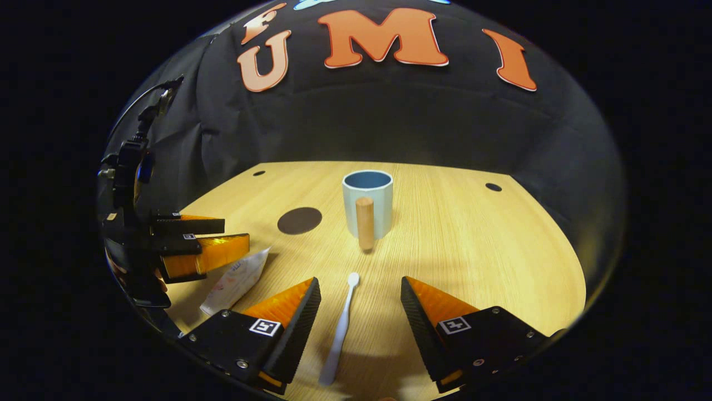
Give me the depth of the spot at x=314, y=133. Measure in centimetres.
about 58.9 cm
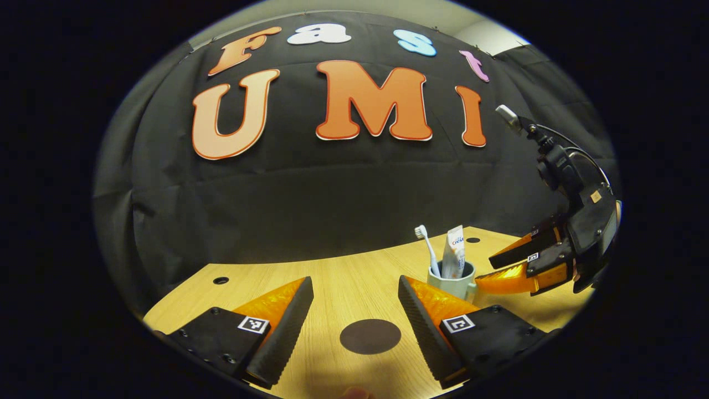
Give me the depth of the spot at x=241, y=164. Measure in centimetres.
about 43.9 cm
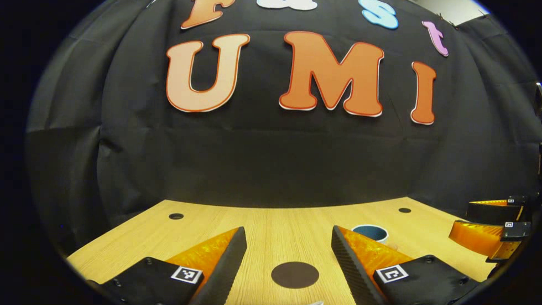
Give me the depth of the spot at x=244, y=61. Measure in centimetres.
about 61.9 cm
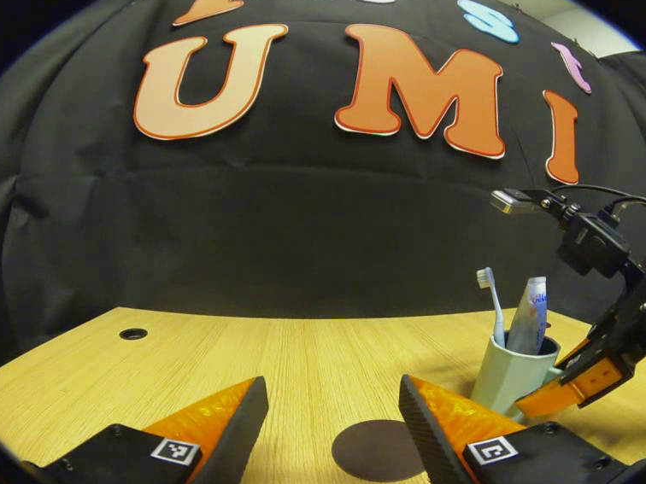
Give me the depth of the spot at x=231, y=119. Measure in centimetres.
about 45.2 cm
